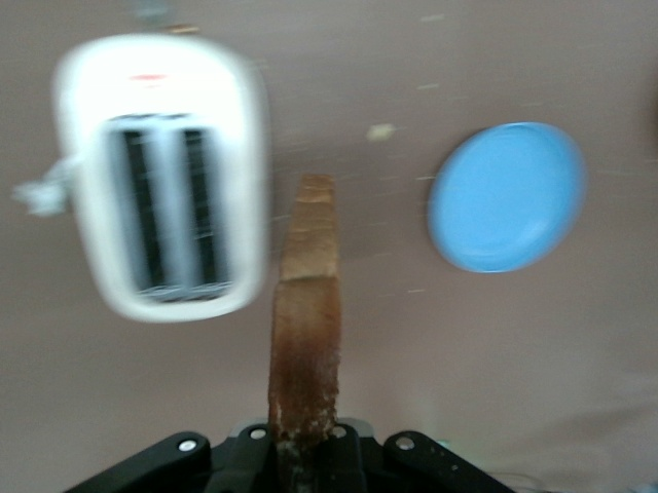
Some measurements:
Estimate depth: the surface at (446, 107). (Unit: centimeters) 47 cm
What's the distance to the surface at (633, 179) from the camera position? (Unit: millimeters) 561 mm
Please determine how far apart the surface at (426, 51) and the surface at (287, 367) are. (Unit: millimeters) 442 mm
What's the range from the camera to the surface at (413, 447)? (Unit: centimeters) 11 cm
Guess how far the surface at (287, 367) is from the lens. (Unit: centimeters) 10 cm
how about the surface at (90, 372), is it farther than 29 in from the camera No
